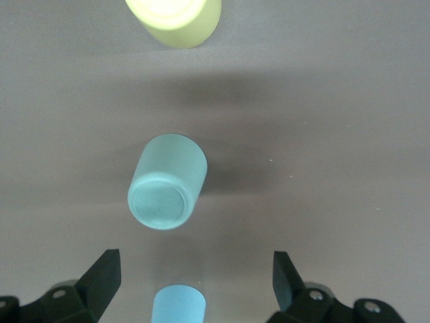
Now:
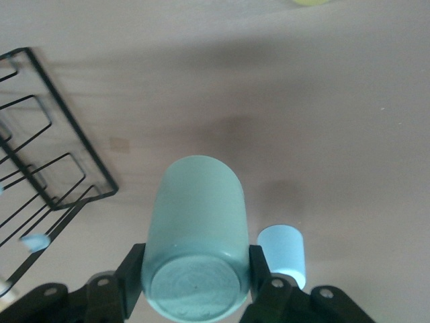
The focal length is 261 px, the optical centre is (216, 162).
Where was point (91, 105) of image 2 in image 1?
out of view
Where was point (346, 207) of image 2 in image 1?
[247, 267]
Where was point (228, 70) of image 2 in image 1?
[98, 114]
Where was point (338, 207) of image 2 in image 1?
[239, 267]
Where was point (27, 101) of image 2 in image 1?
out of view
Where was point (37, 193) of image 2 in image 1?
out of view
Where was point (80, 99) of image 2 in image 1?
out of view
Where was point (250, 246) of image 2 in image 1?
on the gripper
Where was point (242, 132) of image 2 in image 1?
[122, 182]
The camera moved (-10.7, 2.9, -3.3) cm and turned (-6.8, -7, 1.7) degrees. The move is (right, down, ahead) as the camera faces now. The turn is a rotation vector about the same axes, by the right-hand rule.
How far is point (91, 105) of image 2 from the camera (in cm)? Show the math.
Same point in image 1: out of view, so can't triangulate
Depth ≈ 35.0 cm
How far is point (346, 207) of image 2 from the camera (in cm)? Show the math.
Same point in image 1: (247, 267)
Lens distortion: small
Without the rotation = (247, 267) rotated by (6.8, 7, -1.7) degrees = (281, 233)
Shift in x = 281 − 346 = -65 px
Pixels from centre = 281 − 216 = 65 px
Depth = (focal length × move right − pixels from centre × move ahead) / shift = (261 × (-10.7) − 65 × (-3.3)) / (-65) = (-2792.7 − (-214.5)) / (-65) = -2578.2 / (-65) = 39.7 cm
